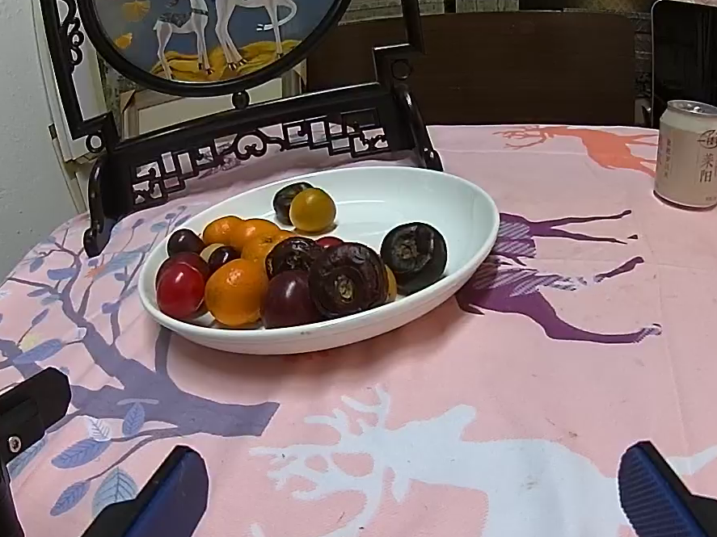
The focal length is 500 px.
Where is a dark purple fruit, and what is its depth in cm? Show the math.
Location: (349, 281)
Edge pixels: (309, 287), (384, 270)
Size in the image = sqrt((384 - 309)^2 + (287 - 270)^2) = 77 px
Physical size: about 3.9 cm
Depth = focal length * physical size / size in the image = 500 * 3.9 / 77 = 25.3 cm
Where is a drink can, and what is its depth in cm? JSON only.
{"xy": [690, 132], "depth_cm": 35.7}
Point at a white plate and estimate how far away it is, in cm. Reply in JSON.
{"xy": [376, 197], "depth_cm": 42.2}
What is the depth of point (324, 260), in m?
0.244
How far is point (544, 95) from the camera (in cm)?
107.4
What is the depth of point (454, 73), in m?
1.108
